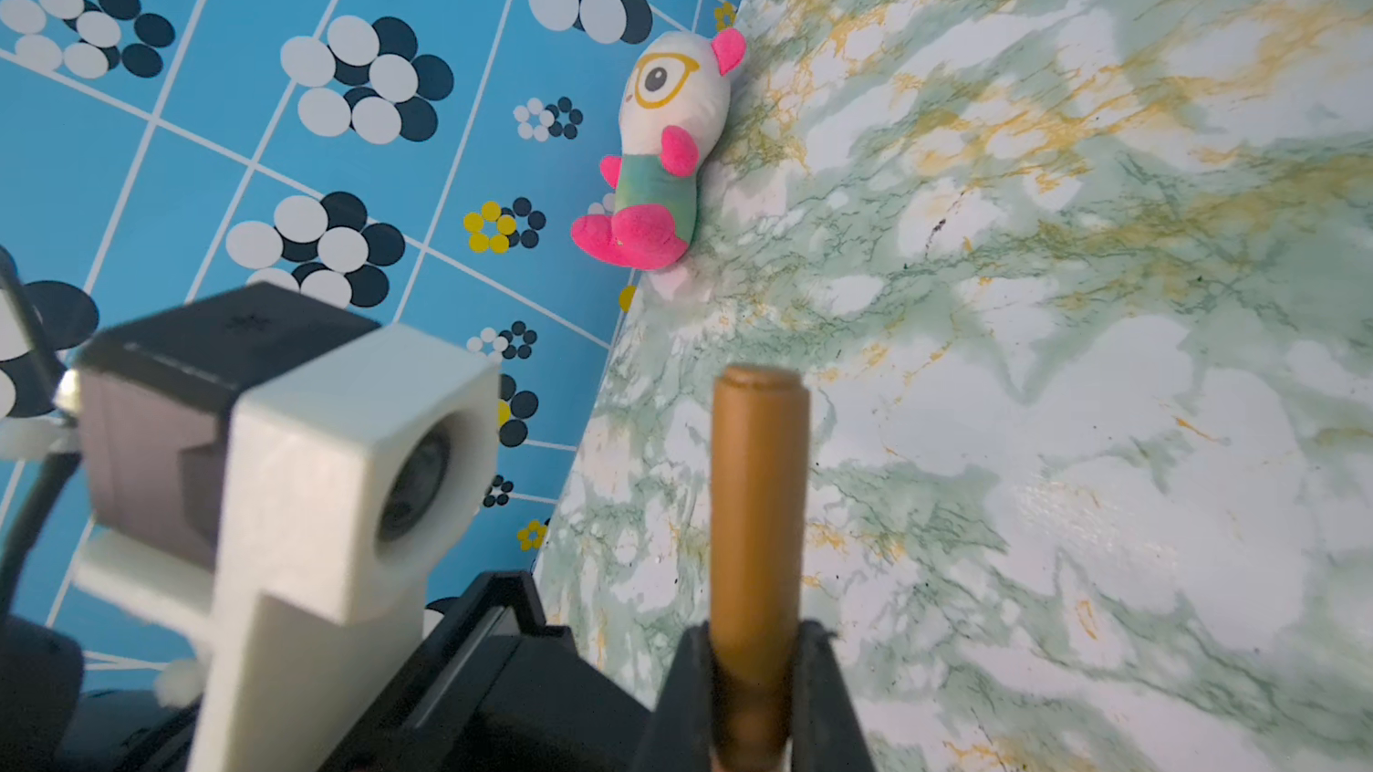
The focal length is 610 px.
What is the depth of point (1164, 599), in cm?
20.0
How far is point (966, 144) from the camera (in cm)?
32.1
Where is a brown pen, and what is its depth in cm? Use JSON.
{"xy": [761, 396], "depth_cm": 7.1}
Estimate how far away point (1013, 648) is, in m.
0.230
